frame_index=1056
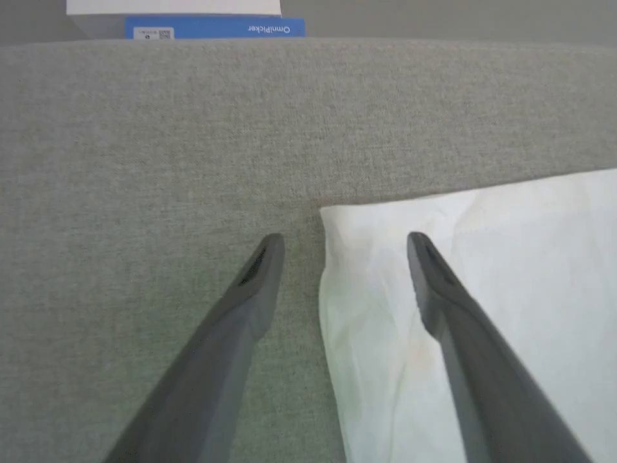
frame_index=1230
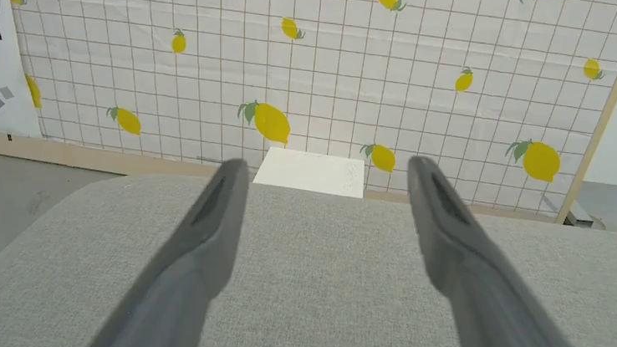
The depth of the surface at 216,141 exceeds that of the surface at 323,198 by 0.551 m.
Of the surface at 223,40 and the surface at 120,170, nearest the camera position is the surface at 223,40.
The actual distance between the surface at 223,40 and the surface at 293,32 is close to 0.151 m.
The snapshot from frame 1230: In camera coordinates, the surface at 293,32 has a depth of 0.819 m.
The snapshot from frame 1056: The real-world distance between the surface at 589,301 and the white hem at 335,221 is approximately 0.128 m.
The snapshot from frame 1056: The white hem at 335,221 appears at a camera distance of 0.131 m.
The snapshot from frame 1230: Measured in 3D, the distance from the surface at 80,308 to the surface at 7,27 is 0.902 m.
